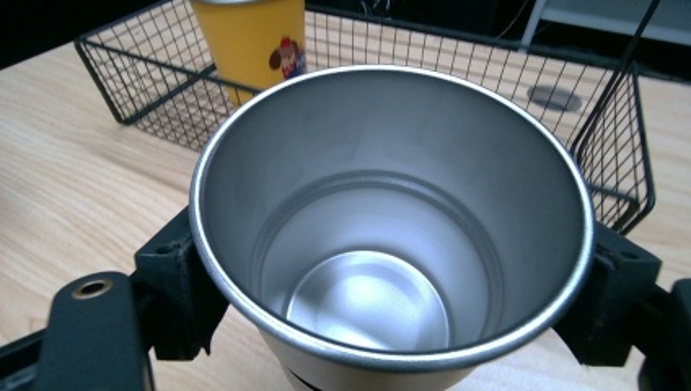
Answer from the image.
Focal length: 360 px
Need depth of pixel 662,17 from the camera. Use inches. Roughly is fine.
50 inches or so.

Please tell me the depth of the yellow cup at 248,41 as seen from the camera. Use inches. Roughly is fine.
The yellow cup at 248,41 sits about 9 inches away.

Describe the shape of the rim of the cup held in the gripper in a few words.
Round, like a circle

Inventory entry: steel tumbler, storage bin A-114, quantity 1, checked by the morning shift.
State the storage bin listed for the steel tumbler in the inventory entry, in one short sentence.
The steel tumbler is listed in storage bin A-114.

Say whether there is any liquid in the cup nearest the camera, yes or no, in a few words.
No, it's empty.

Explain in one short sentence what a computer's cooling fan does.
A cooling fan moves air through the computer to keep its parts from overheating.

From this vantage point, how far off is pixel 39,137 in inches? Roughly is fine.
Close to 12 inches.

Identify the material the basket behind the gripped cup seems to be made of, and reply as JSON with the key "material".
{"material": "metal wire"}

